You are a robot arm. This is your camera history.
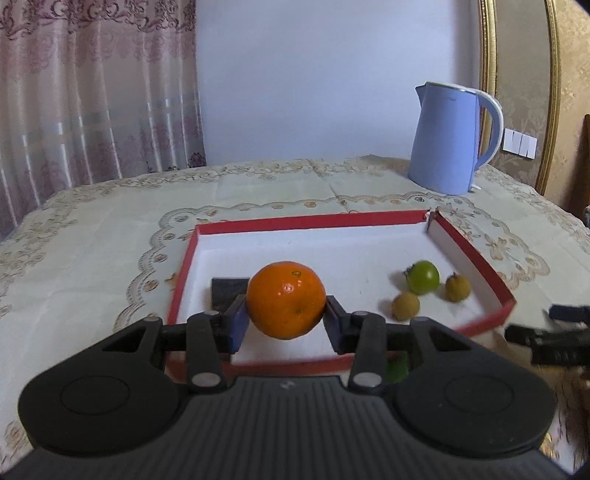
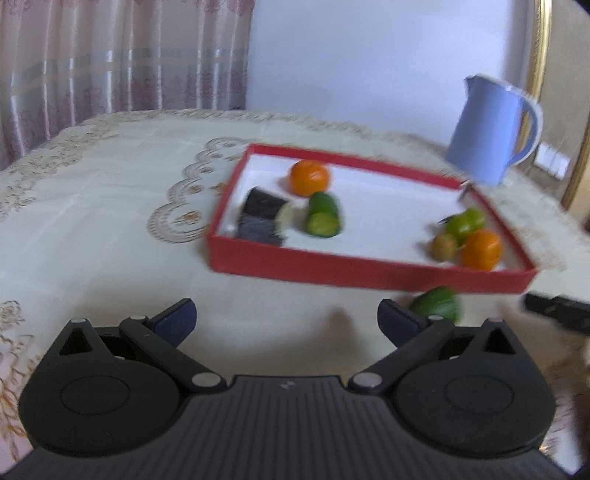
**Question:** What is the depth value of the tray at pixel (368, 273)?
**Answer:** 18.2 cm.

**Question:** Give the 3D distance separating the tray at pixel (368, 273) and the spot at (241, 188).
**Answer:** 15.7 cm

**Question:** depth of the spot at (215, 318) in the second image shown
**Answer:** Somewhere near 16.0 cm.

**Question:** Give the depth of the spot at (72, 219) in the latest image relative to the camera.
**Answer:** Approximately 21.2 cm.

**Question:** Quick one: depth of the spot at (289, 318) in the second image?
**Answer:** 16.7 cm.

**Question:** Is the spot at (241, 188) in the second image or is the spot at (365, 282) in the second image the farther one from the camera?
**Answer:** The more distant is the spot at (241, 188) in the second image.

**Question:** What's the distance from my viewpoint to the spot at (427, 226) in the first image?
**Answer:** About 34.8 cm from the camera.

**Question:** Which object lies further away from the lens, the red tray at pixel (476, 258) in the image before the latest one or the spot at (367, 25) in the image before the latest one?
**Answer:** I think the spot at (367, 25) in the image before the latest one.

